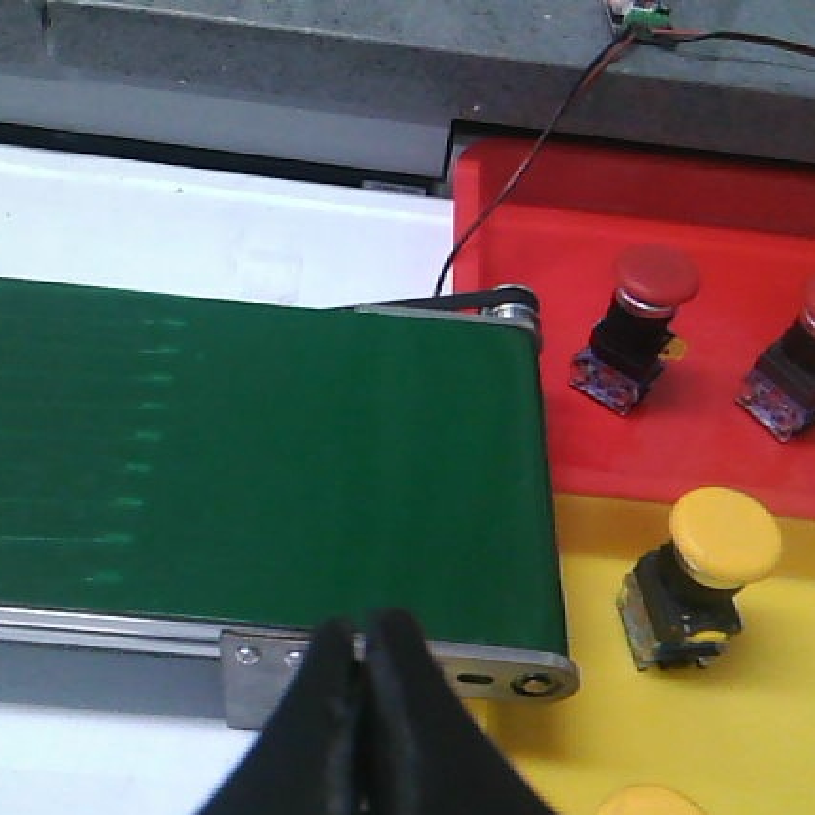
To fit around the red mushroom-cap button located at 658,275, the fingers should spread 3.5 centimetres.
